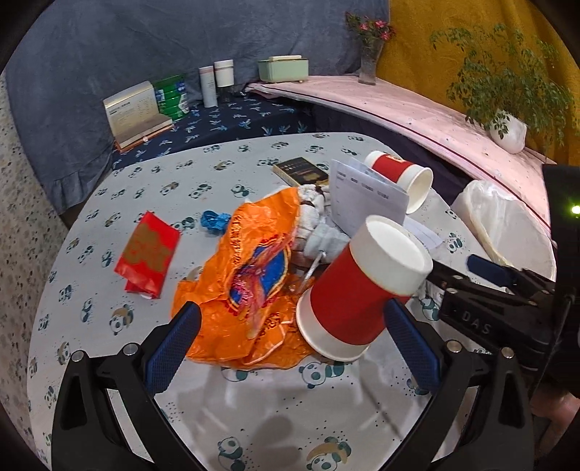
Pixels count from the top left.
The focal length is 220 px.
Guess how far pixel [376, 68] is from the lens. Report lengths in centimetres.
93.7
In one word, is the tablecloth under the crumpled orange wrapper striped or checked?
Neither
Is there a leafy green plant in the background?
Yes, there is a leafy green plant at the upper right.
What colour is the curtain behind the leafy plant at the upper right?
Mustard yellow
